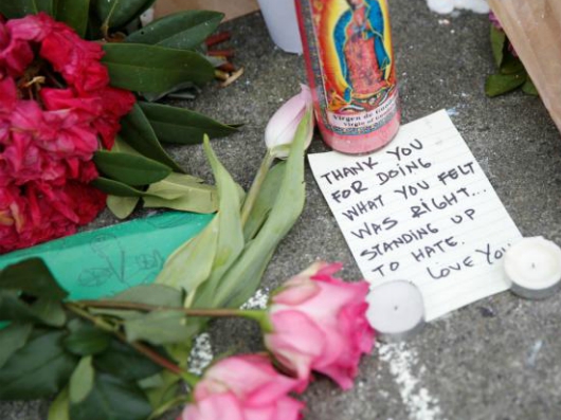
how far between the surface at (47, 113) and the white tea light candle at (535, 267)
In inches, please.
12.1 in
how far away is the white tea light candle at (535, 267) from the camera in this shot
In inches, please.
29.7 in
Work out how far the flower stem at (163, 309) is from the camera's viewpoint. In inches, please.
26.8 in
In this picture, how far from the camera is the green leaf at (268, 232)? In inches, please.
30.1 in
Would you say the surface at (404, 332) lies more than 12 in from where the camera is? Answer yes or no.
yes
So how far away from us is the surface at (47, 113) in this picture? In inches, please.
28.6 in
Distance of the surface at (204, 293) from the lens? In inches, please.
28.8 in
